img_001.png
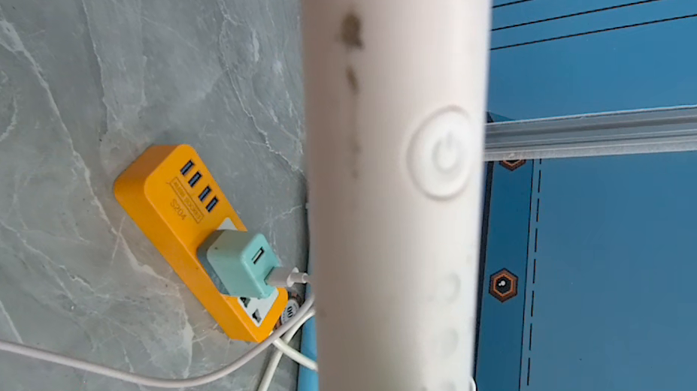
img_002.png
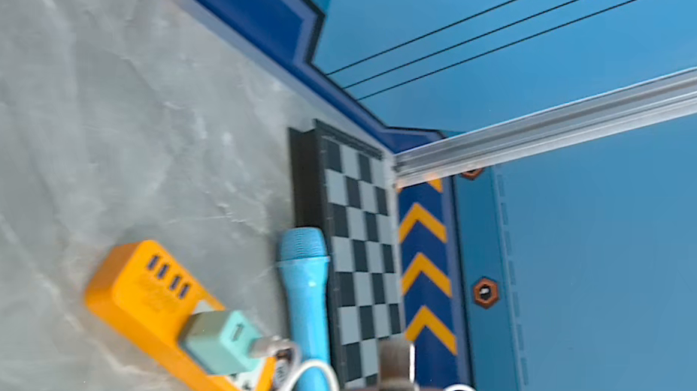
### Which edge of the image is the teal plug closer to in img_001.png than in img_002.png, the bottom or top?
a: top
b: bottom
a

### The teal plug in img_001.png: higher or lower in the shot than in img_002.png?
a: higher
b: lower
a

